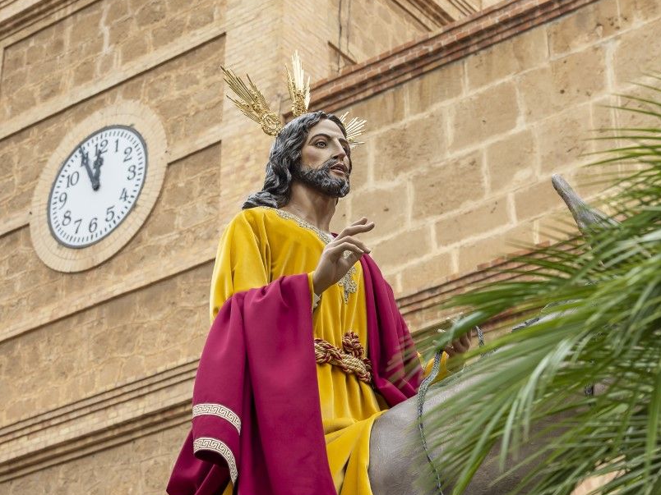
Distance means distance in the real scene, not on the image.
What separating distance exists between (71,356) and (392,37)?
410 cm

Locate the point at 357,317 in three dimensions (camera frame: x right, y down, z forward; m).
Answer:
(0.09, 0.24, 6.17)

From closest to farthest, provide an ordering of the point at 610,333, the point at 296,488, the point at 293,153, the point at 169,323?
1. the point at 610,333
2. the point at 296,488
3. the point at 293,153
4. the point at 169,323

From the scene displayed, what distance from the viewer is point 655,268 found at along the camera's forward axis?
3.62 metres

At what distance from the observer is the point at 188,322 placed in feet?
46.2

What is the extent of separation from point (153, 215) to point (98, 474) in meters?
2.27

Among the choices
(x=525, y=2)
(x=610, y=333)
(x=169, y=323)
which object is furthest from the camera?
(x=169, y=323)

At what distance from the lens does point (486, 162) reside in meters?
12.0

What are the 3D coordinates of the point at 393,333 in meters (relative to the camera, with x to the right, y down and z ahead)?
(0.22, 0.30, 6.24)

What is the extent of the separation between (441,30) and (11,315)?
515 cm

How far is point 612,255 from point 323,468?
1.68 m

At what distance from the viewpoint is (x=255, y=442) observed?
5.48m

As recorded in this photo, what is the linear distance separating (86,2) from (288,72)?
9.88m

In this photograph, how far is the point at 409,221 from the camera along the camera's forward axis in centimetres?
1233

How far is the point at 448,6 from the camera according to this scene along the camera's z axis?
17.1 meters

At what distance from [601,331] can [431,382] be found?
1539 millimetres

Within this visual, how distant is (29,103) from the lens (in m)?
16.5

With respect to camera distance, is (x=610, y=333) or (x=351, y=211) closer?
(x=610, y=333)

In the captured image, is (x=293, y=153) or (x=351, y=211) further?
(x=351, y=211)

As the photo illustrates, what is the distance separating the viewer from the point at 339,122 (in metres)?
6.51

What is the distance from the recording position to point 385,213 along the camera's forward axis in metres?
12.5

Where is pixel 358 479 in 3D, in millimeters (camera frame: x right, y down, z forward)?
(83, 677, 5275)

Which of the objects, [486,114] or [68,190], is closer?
[486,114]
